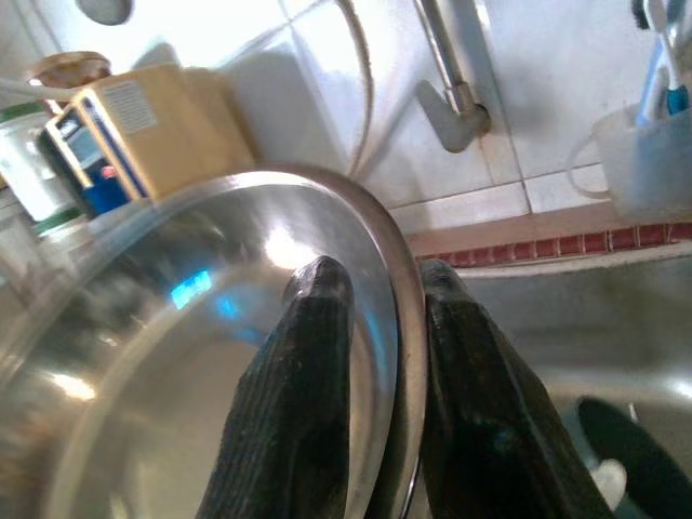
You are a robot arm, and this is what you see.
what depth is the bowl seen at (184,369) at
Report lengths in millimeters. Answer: It's about 169 mm away.
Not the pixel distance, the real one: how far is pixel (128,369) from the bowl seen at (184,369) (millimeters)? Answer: I'd say 24 mm.
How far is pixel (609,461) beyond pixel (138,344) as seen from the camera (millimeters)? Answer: It's 38 mm farther away.
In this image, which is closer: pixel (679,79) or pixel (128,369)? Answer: The closer one is pixel (128,369).
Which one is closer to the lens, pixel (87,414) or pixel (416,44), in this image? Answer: I'd say pixel (87,414).
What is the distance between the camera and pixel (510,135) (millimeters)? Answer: Its depth is about 418 mm.
